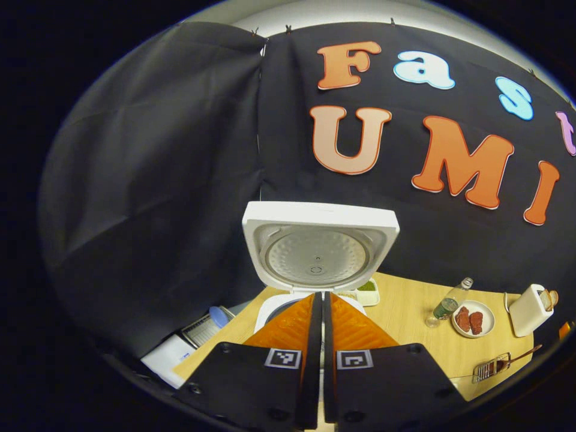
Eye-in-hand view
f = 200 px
Measured from the camera, the spot at (222, 144) is 73.0 cm away.
From the camera's viewpoint, the farther of the spot at (327, 320) and the spot at (375, 88) is the spot at (375, 88).
In this image, the depth of the spot at (282, 155) is roughly 86.4 cm.
Looking at the spot at (437, 270) and the spot at (415, 138), the camera sits closer to the spot at (415, 138).
